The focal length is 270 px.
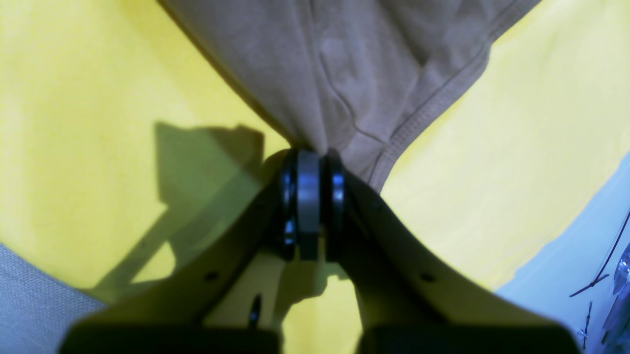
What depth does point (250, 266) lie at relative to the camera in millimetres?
62

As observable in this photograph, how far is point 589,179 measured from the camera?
236 mm

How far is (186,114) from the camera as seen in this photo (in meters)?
0.098

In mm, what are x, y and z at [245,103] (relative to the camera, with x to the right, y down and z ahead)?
(-26, -28, 101)

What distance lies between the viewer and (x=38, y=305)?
10.4cm

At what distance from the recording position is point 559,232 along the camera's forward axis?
0.832 ft

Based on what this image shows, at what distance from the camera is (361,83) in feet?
0.371

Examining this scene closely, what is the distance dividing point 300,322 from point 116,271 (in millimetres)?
106

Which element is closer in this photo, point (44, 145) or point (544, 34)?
point (44, 145)

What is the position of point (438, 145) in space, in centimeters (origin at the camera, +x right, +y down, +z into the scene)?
(6.8, -1.8, 15.1)

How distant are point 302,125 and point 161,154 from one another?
54 millimetres

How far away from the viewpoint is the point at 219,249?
0.216 ft

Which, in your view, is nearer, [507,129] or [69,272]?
[69,272]

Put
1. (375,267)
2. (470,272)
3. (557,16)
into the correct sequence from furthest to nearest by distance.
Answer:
(470,272) > (557,16) > (375,267)

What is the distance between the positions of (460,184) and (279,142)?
4.92 inches

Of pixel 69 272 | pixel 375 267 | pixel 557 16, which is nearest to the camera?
pixel 375 267

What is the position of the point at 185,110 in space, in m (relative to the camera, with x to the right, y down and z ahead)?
(-0.047, -0.024, 0.098)

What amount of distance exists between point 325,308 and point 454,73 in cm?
15.1

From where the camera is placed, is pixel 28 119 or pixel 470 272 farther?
pixel 470 272

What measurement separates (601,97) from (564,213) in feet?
0.342

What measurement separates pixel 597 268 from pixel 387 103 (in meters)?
0.409

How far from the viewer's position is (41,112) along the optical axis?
0.270 ft

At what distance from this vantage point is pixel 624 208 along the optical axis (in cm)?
29.5
